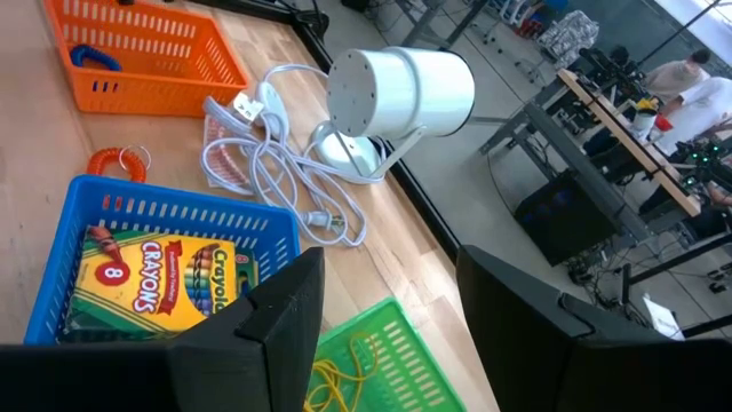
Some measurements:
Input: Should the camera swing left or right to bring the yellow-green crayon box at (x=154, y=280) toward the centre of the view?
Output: left
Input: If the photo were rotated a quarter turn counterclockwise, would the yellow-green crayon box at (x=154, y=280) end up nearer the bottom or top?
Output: bottom
